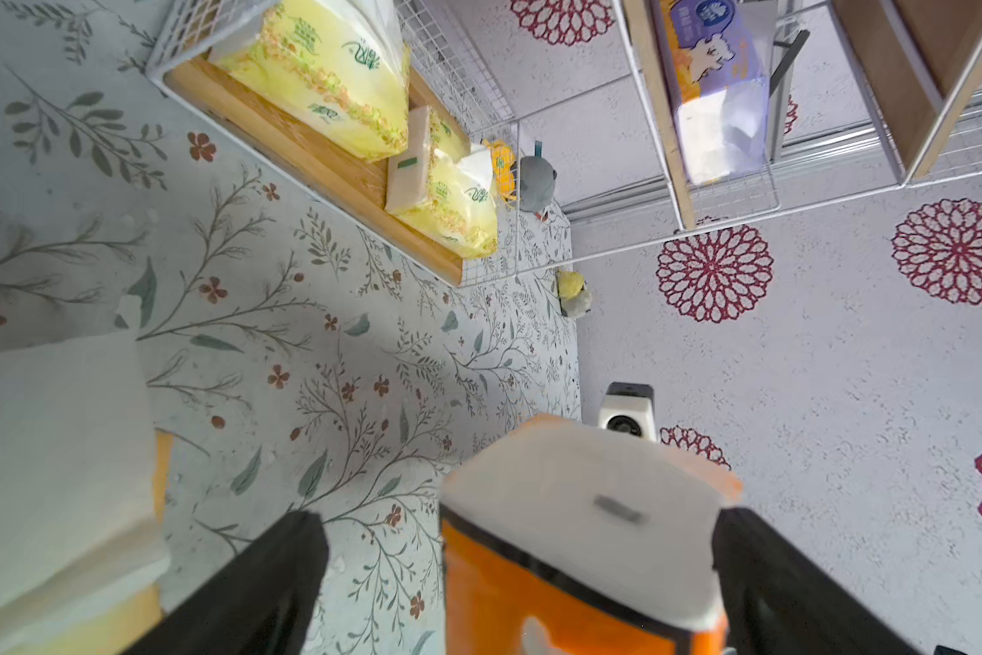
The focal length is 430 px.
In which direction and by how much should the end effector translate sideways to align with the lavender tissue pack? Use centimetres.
13 to the right
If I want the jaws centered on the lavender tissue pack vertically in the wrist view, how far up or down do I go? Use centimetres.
8 up
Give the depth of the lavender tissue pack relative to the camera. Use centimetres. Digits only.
30
